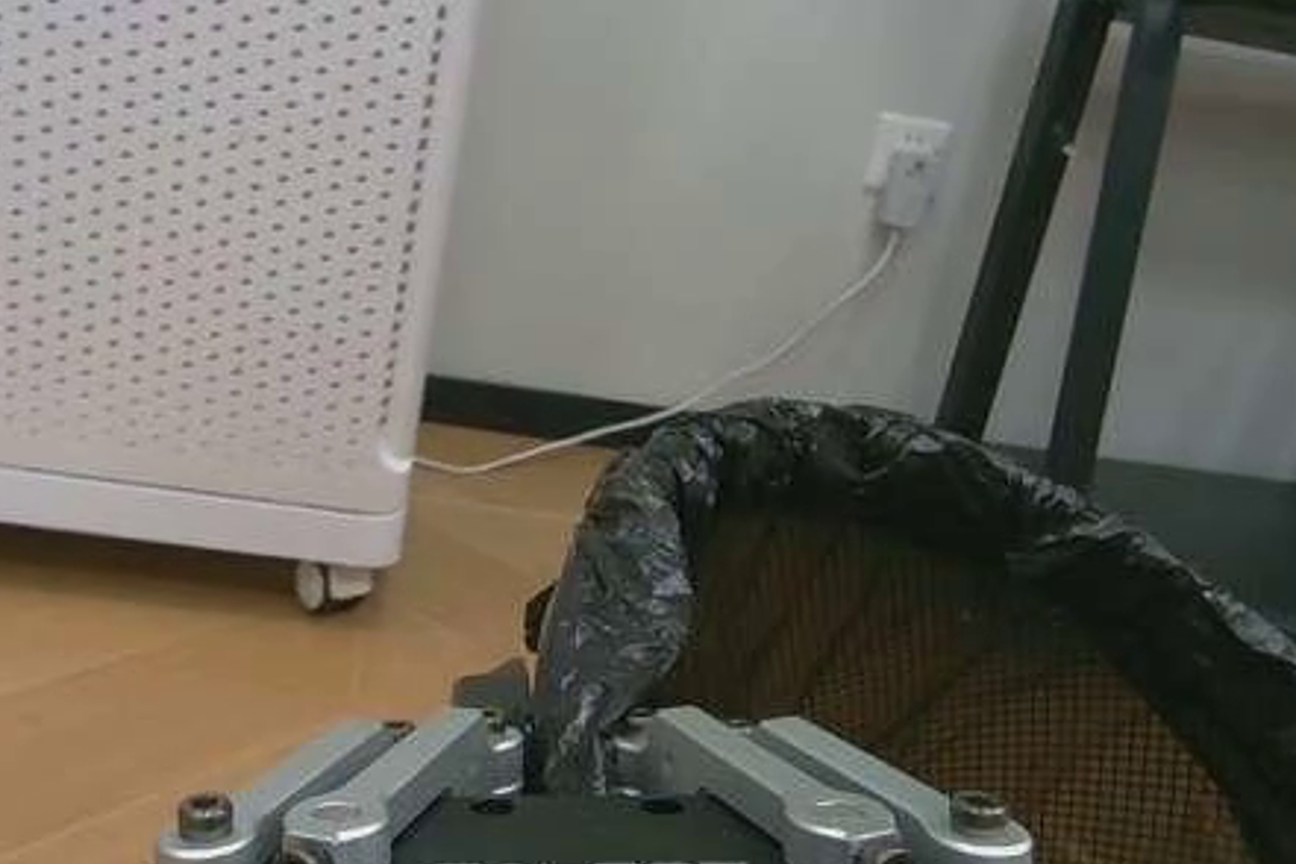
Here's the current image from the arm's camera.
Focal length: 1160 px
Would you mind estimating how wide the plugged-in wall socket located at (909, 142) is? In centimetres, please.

7.6 cm

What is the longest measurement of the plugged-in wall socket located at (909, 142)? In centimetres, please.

12.2 cm

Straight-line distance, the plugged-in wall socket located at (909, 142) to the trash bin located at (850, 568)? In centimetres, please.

114.4 cm

